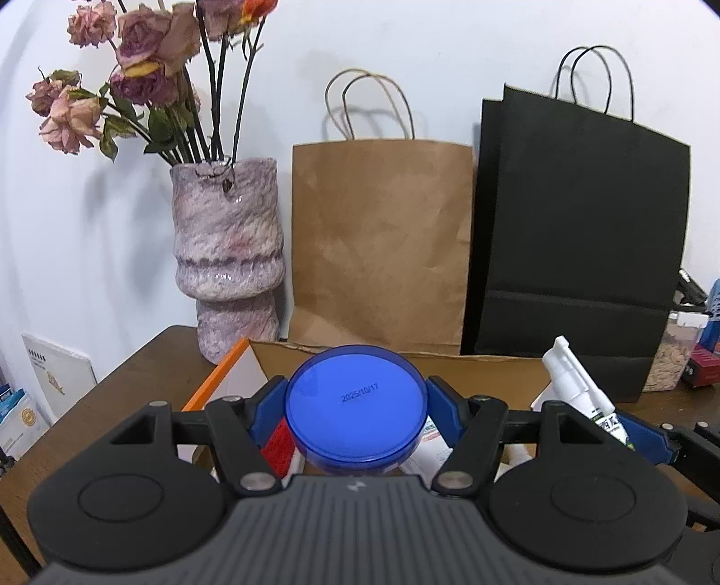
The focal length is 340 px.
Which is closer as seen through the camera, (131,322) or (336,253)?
(336,253)

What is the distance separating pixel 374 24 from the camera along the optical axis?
317 mm

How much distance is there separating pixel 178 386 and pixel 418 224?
319 millimetres

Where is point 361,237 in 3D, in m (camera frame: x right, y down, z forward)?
(0.002, -0.058, 0.352)

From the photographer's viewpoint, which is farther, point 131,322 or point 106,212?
point 131,322

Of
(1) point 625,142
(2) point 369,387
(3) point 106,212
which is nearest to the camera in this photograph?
(2) point 369,387

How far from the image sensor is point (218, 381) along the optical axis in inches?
9.68

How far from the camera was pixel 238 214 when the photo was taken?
31.2 centimetres

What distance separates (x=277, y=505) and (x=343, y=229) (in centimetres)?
32.5

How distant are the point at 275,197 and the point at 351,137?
118 mm

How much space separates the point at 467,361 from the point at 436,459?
110 millimetres

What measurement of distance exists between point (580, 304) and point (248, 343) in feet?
1.096

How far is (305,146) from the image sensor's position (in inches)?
14.01

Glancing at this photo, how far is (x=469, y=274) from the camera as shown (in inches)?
14.12

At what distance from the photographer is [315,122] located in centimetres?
37.4

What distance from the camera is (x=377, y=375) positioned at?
150 millimetres

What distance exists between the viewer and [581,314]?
29.3 centimetres

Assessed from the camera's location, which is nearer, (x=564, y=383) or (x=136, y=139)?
(x=564, y=383)

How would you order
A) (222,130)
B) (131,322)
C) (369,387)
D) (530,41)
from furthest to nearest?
(131,322) > (222,130) > (530,41) > (369,387)

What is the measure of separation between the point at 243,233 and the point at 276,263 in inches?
2.30

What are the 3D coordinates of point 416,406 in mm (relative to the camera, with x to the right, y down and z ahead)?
(24, 49, 137)

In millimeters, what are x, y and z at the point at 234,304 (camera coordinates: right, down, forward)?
(-138, 13, 353)

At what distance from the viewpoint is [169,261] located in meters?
0.470
